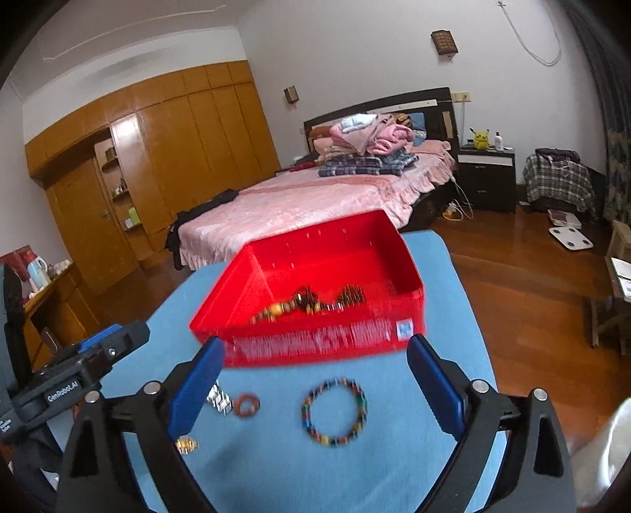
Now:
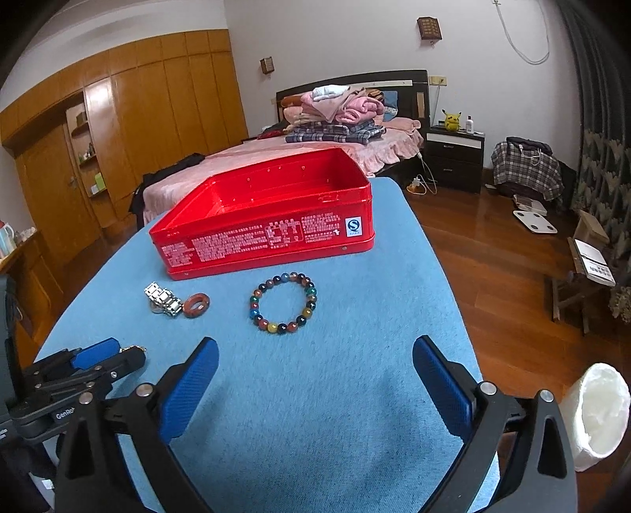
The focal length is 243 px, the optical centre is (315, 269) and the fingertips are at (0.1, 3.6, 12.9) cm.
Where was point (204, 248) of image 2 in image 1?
[249, 347]
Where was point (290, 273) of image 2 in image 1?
[341, 378]
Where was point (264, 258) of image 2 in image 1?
[313, 357]
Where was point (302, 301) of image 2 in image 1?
[353, 412]
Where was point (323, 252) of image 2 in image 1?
[373, 351]
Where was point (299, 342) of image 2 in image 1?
[351, 458]
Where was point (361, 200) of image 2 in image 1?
[413, 302]
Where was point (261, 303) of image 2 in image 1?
[312, 411]
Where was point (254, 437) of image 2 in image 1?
out of view
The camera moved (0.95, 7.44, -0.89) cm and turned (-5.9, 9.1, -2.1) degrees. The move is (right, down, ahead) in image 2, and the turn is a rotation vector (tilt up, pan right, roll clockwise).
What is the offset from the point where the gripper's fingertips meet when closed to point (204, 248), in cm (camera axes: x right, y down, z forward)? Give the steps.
Same point in image 1: (249, 347)
Lens distortion: too large to triangulate
Depth by eye ≈ 23.2 cm
Right of the camera ≈ -11.5 cm
Down from the camera ≈ -2.2 cm
Offset = (right, down, depth) - fingertips = (-11.5, -2.2, 23.2) - (0.1, 3.6, 12.9) = (-11.6, -5.8, 10.3) cm
Between the fingers? no
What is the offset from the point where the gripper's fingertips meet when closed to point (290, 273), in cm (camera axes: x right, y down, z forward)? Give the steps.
Same point in image 1: (341, 378)
Lens distortion: too large to triangulate
Depth by eye ≈ 22.4 cm
Right of the camera = (x - centre x) · depth / focal length = (290 - 315) · 22.4 / 243 = -2.3 cm
Down from the camera = (y - centre y) · depth / focal length = (273 - 269) · 22.4 / 243 = 0.4 cm
Offset = (right, down, depth) - fingertips = (-2.3, 0.4, 22.4) - (0.1, 3.6, 12.9) = (-2.4, -3.2, 9.5) cm
Between the fingers? no
